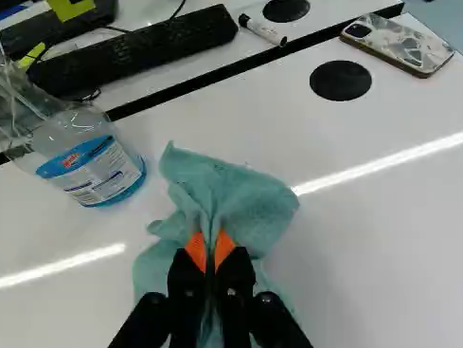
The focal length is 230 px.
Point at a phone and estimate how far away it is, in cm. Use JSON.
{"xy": [402, 44], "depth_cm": 35.2}
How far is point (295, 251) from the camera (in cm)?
27.1
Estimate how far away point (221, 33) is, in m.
0.42
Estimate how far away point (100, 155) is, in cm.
26.6
